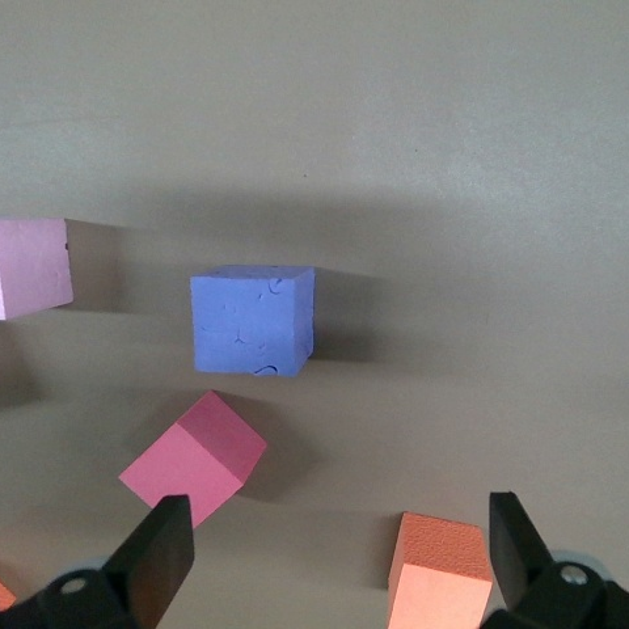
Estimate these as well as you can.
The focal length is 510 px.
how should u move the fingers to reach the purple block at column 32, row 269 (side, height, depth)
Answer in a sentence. To bring the fingertips to the purple block at column 32, row 269, the gripper must move 206 mm left, 71 mm up and 168 mm forward.
